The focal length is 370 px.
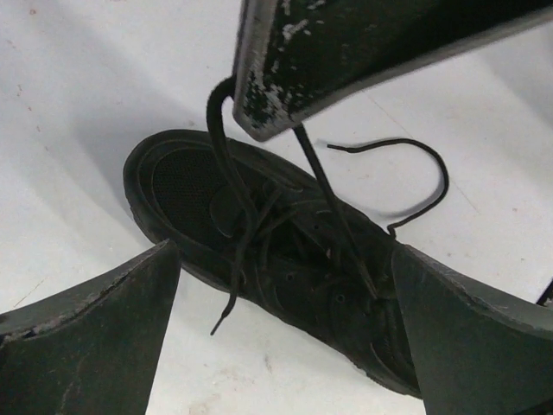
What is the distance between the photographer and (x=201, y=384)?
0.270 m

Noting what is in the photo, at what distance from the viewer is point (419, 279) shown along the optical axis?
11.8cm

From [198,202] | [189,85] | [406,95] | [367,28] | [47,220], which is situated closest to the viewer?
[367,28]

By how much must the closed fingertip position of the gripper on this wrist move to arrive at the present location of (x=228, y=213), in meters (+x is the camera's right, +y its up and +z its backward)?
(-0.029, 0.015, -0.062)

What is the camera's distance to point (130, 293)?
105 mm

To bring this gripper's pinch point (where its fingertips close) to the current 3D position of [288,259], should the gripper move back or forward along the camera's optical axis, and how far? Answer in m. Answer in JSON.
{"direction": "forward", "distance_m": 0.056}

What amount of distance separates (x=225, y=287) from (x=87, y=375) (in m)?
0.149

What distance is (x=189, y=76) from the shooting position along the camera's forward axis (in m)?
0.287

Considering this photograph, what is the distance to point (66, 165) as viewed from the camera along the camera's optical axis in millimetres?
266

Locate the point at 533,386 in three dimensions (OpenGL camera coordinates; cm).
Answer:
(4.5, -3.1, -6.3)

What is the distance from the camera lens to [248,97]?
86mm

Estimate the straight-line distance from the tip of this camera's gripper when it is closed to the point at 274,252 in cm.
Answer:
5.8

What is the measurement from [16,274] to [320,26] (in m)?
0.271

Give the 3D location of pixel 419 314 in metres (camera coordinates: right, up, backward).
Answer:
(0.046, -0.034, -0.118)

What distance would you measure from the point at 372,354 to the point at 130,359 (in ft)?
0.457

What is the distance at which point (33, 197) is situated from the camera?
0.261 meters

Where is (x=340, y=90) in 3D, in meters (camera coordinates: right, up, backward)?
(0.015, 0.028, -0.087)

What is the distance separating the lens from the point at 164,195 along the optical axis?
0.710 ft

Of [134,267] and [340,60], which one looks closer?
[340,60]

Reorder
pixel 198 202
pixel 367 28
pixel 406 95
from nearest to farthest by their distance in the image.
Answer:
1. pixel 367 28
2. pixel 198 202
3. pixel 406 95

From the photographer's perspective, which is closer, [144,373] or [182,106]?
[144,373]

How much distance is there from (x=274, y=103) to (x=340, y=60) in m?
0.018

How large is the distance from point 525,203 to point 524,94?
10.4cm

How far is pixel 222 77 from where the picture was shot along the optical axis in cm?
29.1

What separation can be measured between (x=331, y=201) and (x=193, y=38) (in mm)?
172

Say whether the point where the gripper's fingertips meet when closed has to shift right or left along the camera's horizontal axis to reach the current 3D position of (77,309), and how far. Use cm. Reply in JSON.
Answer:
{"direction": "left", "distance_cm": 4.7}
